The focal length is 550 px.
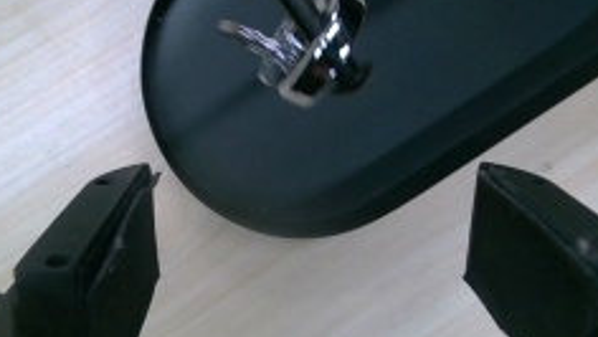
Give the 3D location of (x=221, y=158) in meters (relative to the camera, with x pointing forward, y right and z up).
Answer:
(0.273, -0.039, 0.005)

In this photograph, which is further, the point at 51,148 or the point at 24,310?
the point at 51,148

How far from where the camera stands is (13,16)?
0.249 metres

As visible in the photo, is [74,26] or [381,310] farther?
[381,310]

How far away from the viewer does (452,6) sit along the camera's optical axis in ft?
0.935

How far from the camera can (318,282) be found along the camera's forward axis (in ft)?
0.957

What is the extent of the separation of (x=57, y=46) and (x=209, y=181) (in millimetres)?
97

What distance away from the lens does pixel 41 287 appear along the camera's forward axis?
6.6 cm

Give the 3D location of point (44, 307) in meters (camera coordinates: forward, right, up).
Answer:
(0.067, -0.032, -0.017)

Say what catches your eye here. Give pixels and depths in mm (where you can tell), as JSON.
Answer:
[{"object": "shiny metal key ring", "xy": [320, 46]}, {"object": "black oval tray", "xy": [485, 54], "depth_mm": 292}]

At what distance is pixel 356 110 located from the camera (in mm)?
283

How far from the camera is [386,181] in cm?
29.1

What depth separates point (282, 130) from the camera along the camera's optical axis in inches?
10.91

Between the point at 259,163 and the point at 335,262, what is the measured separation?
6.7 centimetres

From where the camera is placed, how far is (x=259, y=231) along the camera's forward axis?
26.4 cm

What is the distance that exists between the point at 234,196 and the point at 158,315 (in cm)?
7.3

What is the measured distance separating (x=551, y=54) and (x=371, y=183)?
11.7cm

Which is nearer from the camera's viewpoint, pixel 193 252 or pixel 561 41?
pixel 193 252
